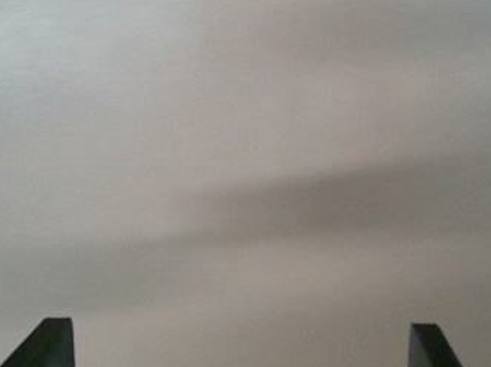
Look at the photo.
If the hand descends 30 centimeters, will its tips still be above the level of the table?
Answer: no
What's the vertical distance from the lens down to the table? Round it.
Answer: 26 centimeters
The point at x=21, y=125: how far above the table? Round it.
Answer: 0 centimeters
